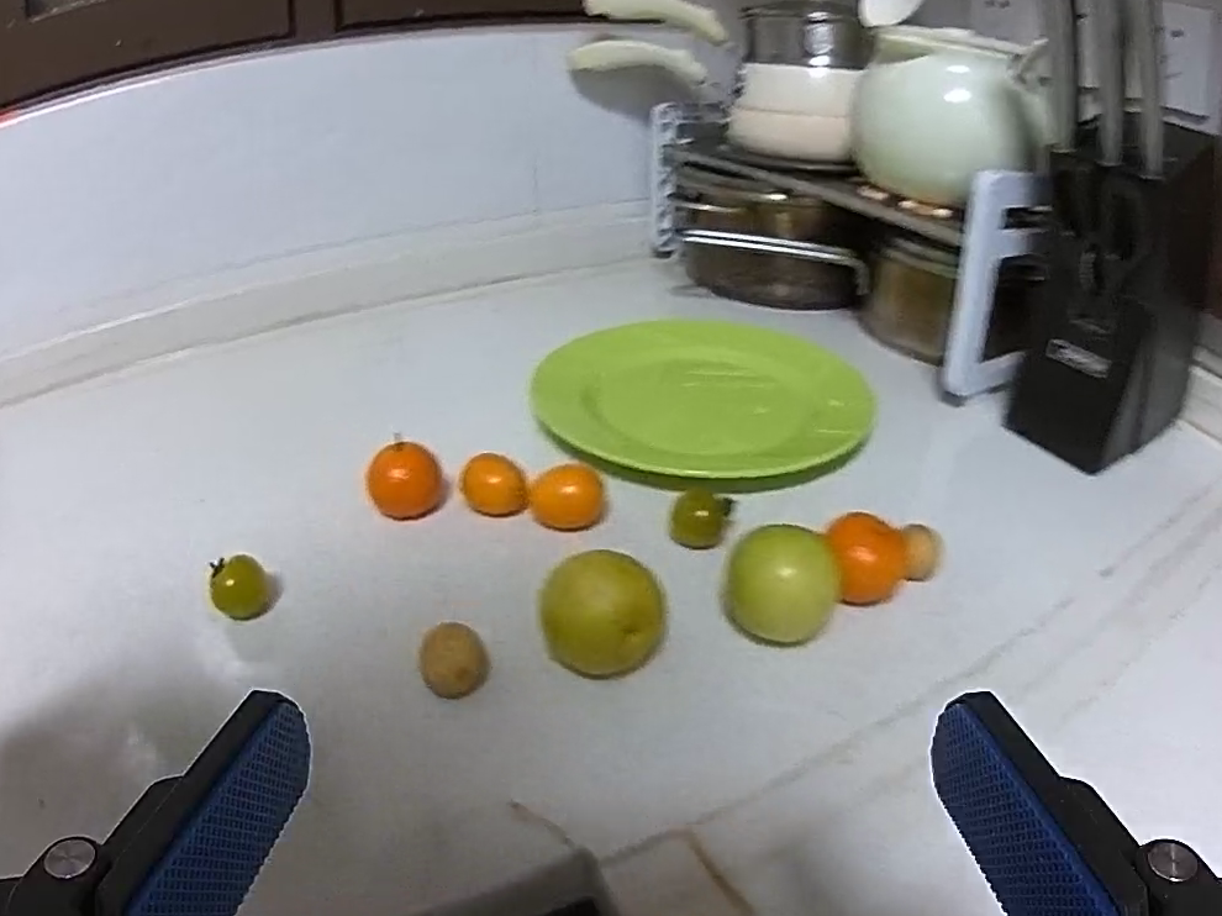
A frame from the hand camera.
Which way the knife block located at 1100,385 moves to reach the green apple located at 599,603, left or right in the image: left.
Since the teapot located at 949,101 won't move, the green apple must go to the right in the image to meet it.
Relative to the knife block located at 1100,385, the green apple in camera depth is closer.
